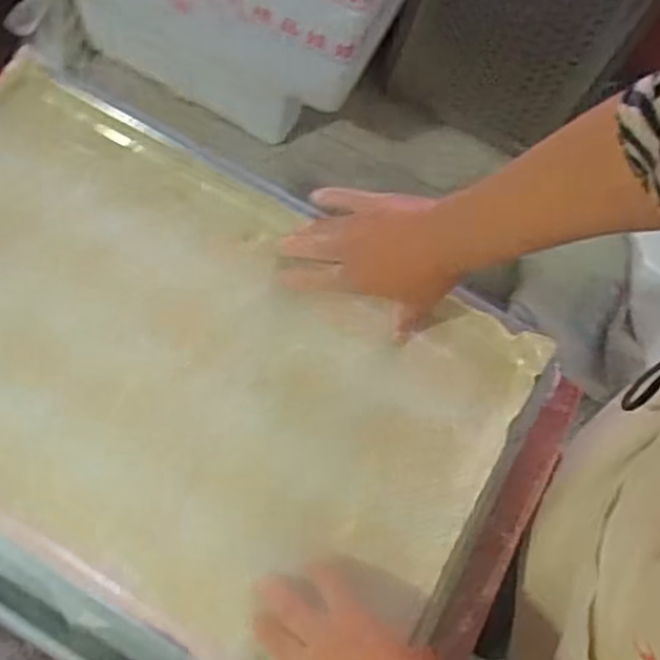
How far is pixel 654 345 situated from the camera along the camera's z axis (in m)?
1.427

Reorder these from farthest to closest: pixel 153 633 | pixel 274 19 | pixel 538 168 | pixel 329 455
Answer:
pixel 274 19 > pixel 329 455 > pixel 153 633 > pixel 538 168

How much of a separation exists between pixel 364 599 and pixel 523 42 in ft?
3.606

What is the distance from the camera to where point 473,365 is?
69.9cm

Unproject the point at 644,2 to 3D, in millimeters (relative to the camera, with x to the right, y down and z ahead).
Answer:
(513, -539, 1291)

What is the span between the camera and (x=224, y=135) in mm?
1538

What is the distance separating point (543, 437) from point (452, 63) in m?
0.928

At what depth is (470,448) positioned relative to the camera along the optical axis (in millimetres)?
679

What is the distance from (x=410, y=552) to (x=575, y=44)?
1.059 meters

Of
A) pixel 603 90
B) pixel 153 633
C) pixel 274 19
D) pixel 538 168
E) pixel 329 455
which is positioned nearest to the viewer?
pixel 538 168

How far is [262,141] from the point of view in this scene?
153.3 centimetres

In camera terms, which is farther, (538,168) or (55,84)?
(55,84)

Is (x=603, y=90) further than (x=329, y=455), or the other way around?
(x=603, y=90)

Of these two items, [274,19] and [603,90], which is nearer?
[274,19]

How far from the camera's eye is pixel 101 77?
1551 millimetres

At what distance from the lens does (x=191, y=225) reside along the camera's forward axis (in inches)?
28.00

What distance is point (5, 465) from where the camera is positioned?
62.1 cm

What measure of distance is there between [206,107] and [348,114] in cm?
29.0

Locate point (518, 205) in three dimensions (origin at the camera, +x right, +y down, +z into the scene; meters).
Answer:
(0.121, -0.081, 0.507)

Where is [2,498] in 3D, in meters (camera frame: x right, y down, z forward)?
(-0.271, 0.140, 0.608)

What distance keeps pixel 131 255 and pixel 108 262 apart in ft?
0.073

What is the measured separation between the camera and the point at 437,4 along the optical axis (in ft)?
4.385

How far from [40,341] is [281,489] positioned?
0.828ft
